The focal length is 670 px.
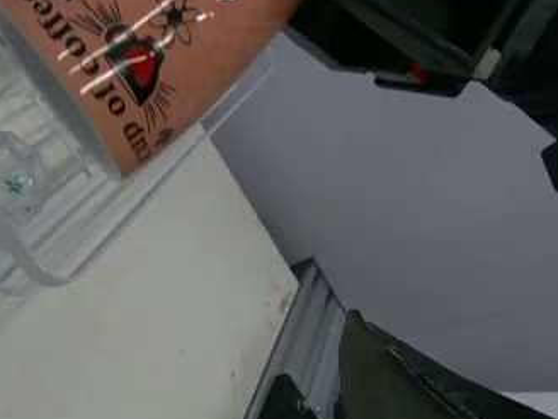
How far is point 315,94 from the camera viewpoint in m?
0.731

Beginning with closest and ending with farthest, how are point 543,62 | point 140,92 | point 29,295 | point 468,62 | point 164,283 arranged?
point 140,92 → point 468,62 → point 543,62 → point 29,295 → point 164,283

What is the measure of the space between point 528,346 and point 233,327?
384 mm

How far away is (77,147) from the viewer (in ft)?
1.665

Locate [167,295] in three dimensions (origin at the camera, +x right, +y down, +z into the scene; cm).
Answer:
(-9.3, 7.1, 54.3)

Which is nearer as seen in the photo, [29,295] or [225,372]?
[29,295]

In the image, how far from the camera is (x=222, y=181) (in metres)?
0.704

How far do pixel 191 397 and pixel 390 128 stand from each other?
36.6 centimetres

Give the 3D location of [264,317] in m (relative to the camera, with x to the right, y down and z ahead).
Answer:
(-0.015, 0.110, 0.675)

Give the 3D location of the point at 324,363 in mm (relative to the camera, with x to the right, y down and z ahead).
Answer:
(49, 171, 738)

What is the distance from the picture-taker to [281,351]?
66.9 centimetres

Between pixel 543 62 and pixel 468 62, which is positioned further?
pixel 543 62

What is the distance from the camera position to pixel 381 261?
800mm

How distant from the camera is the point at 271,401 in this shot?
607 millimetres

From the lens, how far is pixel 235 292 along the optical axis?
0.642m

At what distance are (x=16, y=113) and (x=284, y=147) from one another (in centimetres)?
35.7

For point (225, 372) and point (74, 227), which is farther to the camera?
point (225, 372)

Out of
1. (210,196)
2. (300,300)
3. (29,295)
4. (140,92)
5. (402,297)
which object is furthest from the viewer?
(402,297)

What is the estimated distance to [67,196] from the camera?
0.480 m

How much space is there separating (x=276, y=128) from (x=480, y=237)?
254mm

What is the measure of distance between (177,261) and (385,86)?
352 mm

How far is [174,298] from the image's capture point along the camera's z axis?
21.73 inches

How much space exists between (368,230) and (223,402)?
0.307 metres
